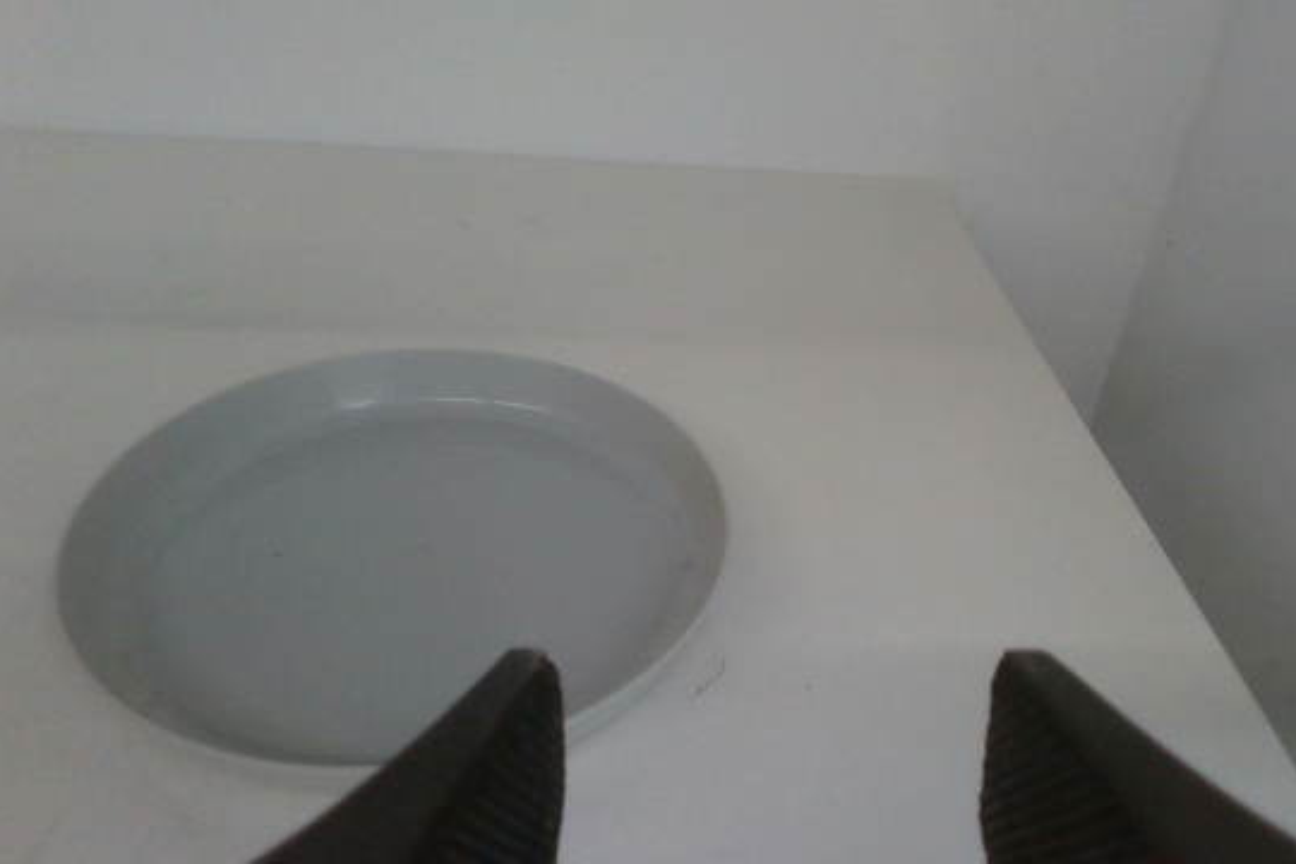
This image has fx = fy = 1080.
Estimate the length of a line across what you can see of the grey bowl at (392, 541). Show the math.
Actual span ≈ 18.5 cm
Edges: (65, 632), (710, 473)
Apparent span = √((710 - 65)² + (632 - 473)²) = 664 px
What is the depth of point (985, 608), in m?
0.336
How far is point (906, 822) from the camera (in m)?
0.271
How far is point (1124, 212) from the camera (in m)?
0.666
